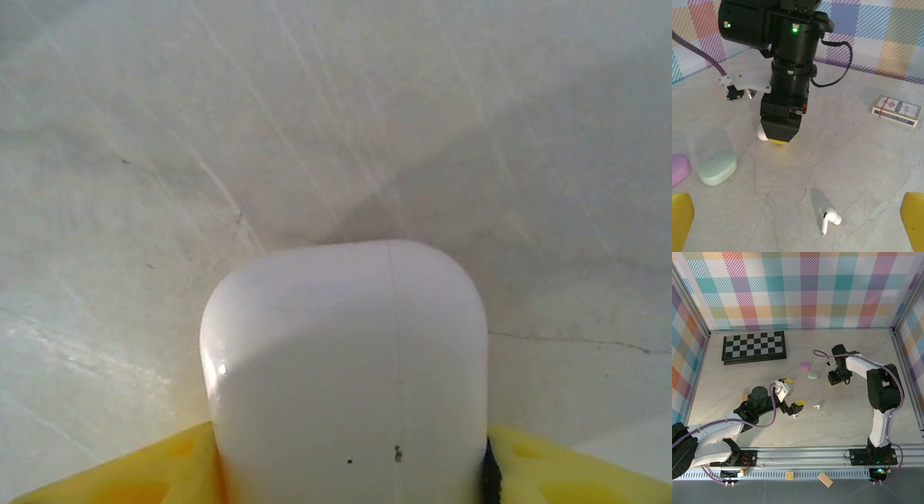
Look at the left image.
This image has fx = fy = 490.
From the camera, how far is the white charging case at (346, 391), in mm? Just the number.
71
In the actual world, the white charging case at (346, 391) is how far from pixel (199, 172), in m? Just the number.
0.044
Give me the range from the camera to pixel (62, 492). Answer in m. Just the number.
0.066
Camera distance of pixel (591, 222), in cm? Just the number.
8.6
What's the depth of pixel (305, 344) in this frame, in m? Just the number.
0.071
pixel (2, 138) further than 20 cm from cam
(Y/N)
N
